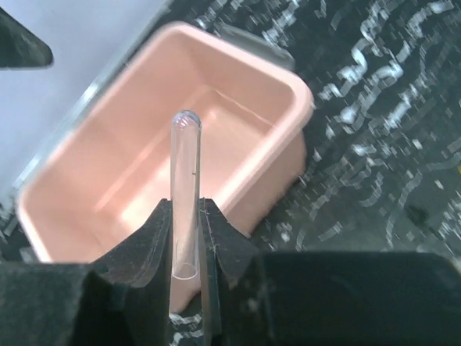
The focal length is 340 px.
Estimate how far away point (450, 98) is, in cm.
36.5
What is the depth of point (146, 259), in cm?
8.1
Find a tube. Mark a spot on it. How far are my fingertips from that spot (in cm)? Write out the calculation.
Where the fingertips would meet: pixel (173, 202), depth ≈ 14.9 cm
Tube: pixel (187, 125), depth ≈ 13.2 cm
Forward = object depth - fingertip depth = 13.2 - 14.9 = -1.7 cm
Right of the fingertips ≈ 0.6 cm
Down from the fingertips ≈ -3.2 cm
Total distance = sqrt(forward^2 + right^2 + down^2) = sqrt((-1.7)^2 + 0.6^2 + (-3.2)^2) = 3.7 cm
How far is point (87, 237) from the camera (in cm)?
43.6
